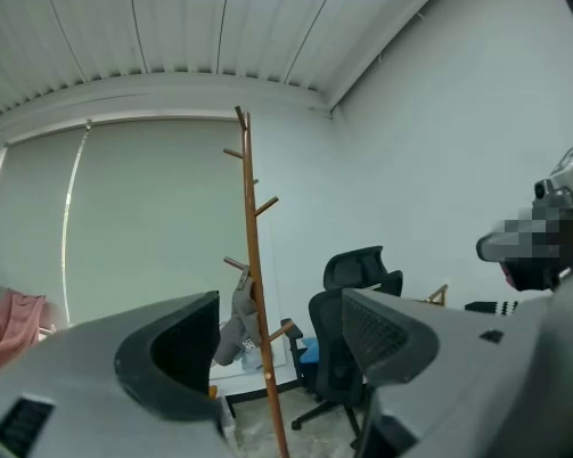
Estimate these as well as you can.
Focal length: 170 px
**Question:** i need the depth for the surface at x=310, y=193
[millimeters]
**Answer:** 1600

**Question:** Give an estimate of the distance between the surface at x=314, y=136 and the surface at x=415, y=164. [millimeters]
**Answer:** 1068

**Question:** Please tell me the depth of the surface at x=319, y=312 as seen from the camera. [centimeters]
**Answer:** 72.2

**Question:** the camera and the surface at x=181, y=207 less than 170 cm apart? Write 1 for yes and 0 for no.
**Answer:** 1

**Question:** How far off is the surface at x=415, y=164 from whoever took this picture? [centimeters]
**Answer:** 114.7

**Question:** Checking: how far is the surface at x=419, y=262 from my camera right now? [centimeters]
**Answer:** 123.1

